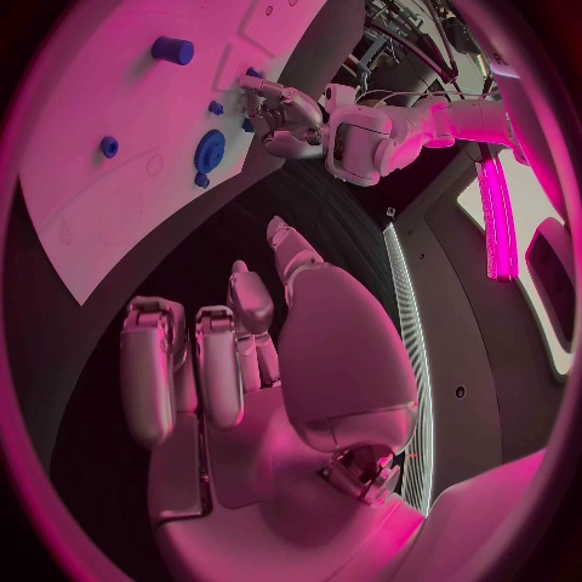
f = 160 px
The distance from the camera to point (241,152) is 0.306 m.
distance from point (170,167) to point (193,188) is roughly 0.080 m
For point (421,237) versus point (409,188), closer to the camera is point (421,237).
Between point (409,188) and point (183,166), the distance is 3.198 m.
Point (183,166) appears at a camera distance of 0.180 m.
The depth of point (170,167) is 0.158 m.
